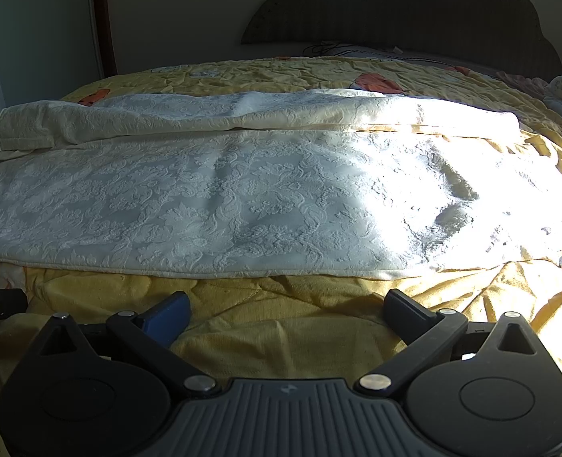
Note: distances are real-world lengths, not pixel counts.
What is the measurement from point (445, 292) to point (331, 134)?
191mm

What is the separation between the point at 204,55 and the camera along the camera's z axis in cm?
129.8

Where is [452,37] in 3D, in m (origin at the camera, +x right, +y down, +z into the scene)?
(0.898, -1.020, 1.145)

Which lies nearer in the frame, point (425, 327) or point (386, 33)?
point (425, 327)

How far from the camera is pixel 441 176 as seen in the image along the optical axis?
0.223 m

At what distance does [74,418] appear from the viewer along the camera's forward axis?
0.038 m

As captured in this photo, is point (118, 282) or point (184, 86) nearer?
point (118, 282)

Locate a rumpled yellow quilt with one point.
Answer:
[292,317]

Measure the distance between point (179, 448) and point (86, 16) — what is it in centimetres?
184.5

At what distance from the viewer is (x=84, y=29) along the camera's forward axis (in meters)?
1.040

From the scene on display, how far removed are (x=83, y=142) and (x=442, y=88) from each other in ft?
1.933

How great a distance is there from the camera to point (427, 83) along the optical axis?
1.569 ft

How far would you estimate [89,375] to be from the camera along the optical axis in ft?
0.172

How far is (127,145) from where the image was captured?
272 mm

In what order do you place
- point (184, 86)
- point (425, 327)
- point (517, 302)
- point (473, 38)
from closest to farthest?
point (425, 327), point (517, 302), point (184, 86), point (473, 38)

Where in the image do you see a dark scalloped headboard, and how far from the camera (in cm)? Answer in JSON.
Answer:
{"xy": [404, 5], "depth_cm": 108.3}

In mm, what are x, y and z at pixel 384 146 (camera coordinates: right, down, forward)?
(97, -77, 261)

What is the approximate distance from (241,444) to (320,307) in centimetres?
10.6

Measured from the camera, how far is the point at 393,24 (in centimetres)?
115.1
